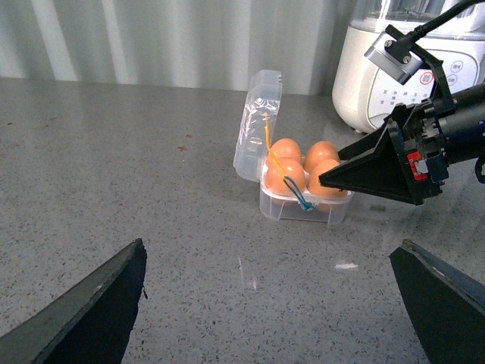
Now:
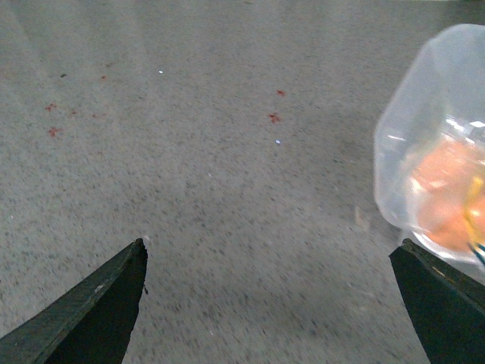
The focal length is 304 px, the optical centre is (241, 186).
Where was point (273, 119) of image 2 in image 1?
[181, 149]
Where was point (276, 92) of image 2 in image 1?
[186, 135]
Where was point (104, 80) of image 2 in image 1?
[47, 127]
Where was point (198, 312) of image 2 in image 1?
[110, 249]
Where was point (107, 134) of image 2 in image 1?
[46, 157]
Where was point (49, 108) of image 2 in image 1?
out of view
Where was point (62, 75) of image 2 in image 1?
[9, 123]
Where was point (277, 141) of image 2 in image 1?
[183, 160]
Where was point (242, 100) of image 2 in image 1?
[160, 139]
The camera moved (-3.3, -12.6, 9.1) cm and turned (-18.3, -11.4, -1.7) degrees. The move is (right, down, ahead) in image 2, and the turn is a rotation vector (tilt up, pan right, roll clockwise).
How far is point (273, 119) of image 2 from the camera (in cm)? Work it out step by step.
Same point in image 1: (181, 149)
Lens distortion: small
Without the rotation = (181, 149) rotated by (18.3, 11.4, 1.7) degrees = (243, 43)
Disparity in y = 43 - 119 = -76 px
Pixels from centre = 43 - 186 = -143 px
Depth = (focal length * move down - pixels from centre * move ahead) / disparity = (304 * (-12.6) - (-143) * 9.1) / (-76) = (-3830.4 - (-1301.3)) / (-76) = -2529.1 / (-76) = 33.3 cm
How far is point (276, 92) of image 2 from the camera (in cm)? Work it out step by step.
Same point in image 1: (186, 135)
Lens distortion: small
Without the rotation = (186, 135) rotated by (18.3, 11.4, 1.7) degrees = (248, 26)
Disparity in y = 26 - 92 = -66 px
Pixels from centre = 26 - 186 = -160 px
Depth = (focal length * move down - pixels from centre * move ahead) / disparity = (304 * (-12.6) - (-160) * 9.1) / (-66) = (-3830.4 - (-1456)) / (-66) = -2374.4 / (-66) = 36.0 cm
